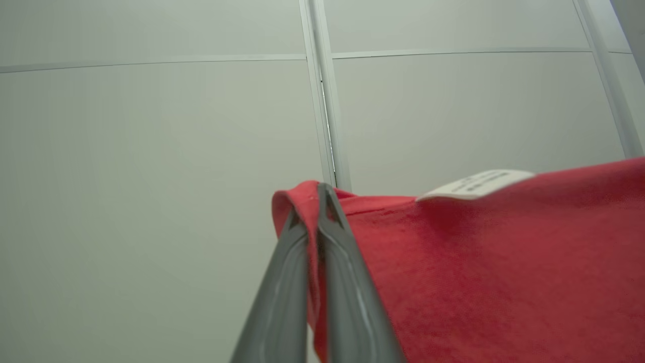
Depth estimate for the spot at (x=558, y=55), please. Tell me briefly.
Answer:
Roughly 78.5cm.
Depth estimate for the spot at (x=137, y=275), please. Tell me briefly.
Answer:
54.7cm from the camera.
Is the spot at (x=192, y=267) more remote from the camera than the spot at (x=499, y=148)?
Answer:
No.
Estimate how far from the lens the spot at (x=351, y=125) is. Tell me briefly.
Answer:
I'd estimate 68.9cm.
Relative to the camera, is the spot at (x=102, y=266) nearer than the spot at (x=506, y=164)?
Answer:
Yes.
